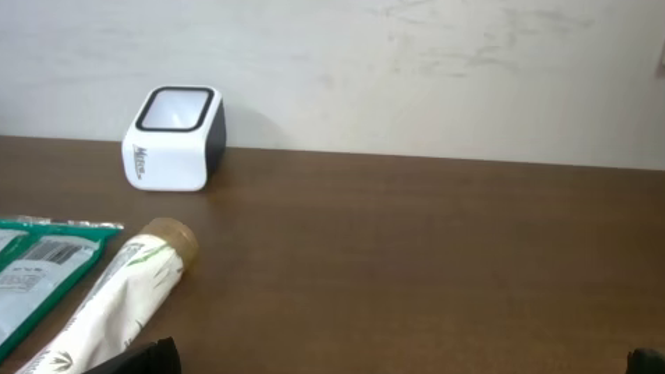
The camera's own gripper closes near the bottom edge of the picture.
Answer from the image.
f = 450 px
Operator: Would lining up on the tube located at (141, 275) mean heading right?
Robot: Nope
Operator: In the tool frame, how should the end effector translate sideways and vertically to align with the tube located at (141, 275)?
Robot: 179 millimeters left, 107 millimeters down
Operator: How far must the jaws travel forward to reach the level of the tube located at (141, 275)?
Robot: Roughly 198 millimeters
